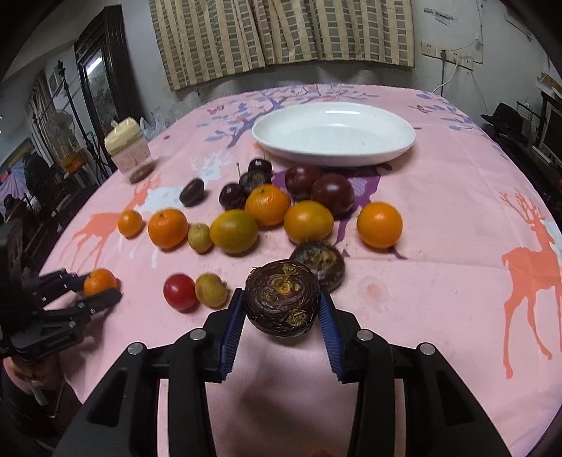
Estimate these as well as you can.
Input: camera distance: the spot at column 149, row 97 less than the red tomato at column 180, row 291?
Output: No
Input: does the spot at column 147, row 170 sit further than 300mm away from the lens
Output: Yes
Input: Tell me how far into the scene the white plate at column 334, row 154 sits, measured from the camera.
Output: 215mm
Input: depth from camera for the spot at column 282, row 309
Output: 103mm
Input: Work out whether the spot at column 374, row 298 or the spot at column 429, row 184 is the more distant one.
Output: The spot at column 429, row 184
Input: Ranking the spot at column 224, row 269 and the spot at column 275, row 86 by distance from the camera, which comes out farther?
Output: The spot at column 275, row 86
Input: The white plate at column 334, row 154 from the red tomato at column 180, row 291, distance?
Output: 197mm
